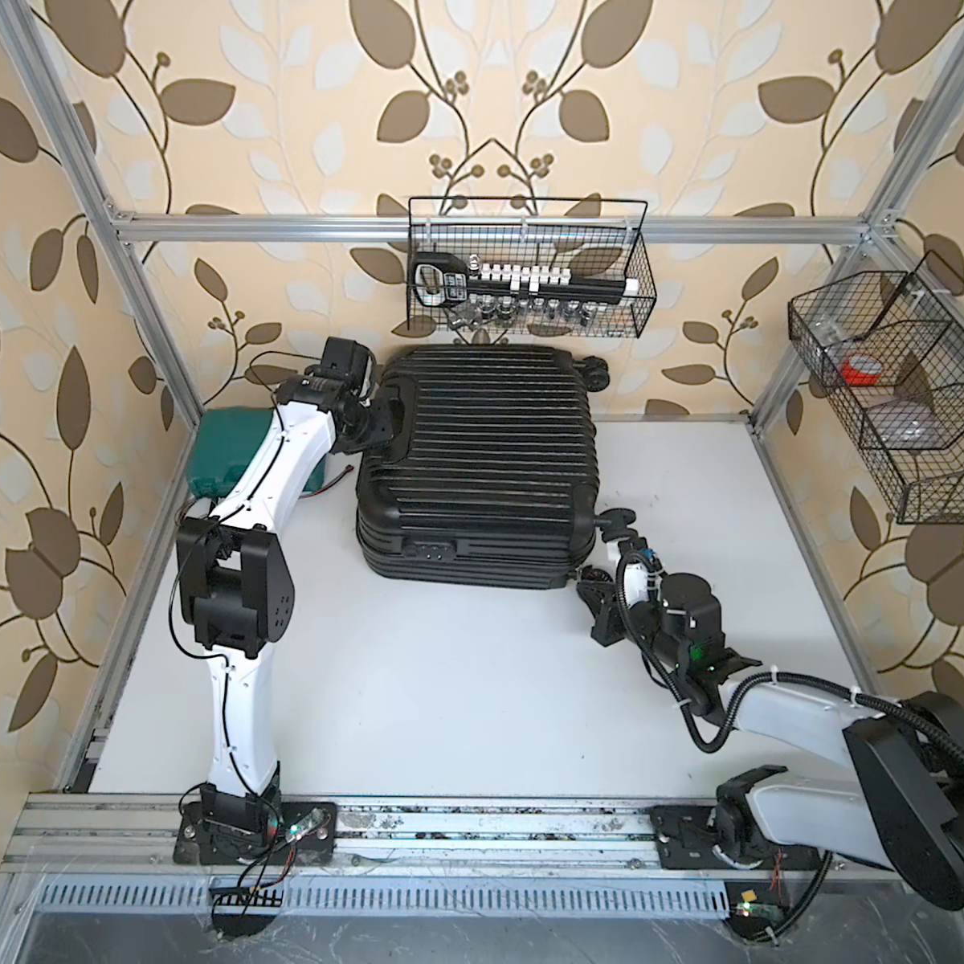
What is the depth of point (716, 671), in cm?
67.4
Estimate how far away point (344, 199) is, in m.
0.924
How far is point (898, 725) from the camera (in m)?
0.481
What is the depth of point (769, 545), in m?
1.067
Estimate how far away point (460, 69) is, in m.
0.791
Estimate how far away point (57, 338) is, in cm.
84.8
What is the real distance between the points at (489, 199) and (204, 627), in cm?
74.3
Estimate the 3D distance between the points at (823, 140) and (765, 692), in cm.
78.4
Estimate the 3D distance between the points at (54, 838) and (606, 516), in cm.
85.0
